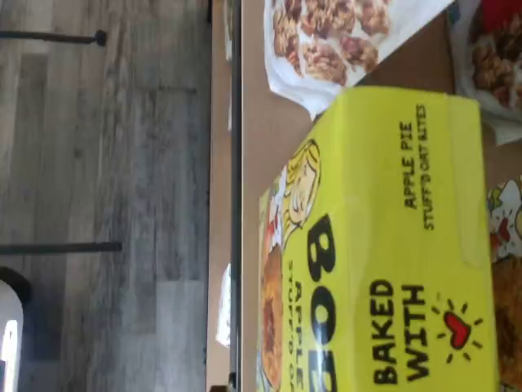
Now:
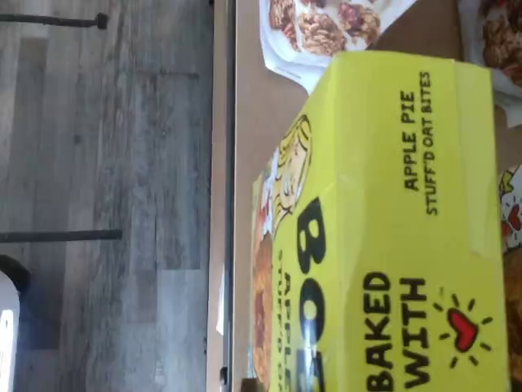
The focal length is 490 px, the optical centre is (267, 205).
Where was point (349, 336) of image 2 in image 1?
[358, 336]
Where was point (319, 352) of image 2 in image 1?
[330, 351]
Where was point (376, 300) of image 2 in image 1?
[381, 305]
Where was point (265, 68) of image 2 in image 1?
[269, 90]
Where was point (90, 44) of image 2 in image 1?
[90, 60]
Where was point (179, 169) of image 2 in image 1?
[177, 182]
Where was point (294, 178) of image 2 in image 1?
[303, 196]
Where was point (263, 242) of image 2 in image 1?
[271, 254]
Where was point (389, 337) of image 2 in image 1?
[393, 337]
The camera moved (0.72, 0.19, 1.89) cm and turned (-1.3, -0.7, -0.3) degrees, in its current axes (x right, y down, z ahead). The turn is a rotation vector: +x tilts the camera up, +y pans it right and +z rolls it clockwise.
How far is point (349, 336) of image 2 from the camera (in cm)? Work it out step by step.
In image 1: (358, 336)
Lens distortion: small
With the camera's turn undone = (358, 336) rotated by (1.3, 0.7, 0.3) degrees = (363, 325)
Disparity in x = 363 - 349 = 14 px
Pixels from centre = 363 - 267 = 96 px
Depth = (focal length · move right - pixels from centre · move ahead) / disparity = (490 · 0.72 - 96 · 1.89) / 14 = (352.8 - 181.44) / 14 = 171.36 / 14 = 12.2 cm
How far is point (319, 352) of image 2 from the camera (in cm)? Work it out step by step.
In image 1: (330, 351)
Lens distortion: small
With the camera's turn undone = (330, 351) rotated by (1.3, 0.7, 0.3) degrees = (335, 340)
Disparity in x = 335 - 319 = 16 px
Pixels from centre = 335 - 267 = 68 px
Depth = (focal length · move right - pixels from centre · move ahead) / disparity = (490 · 0.72 - 68 · 1.89) / 16 = (352.8 - 128.52) / 16 = 224.28 / 16 = 14.0 cm
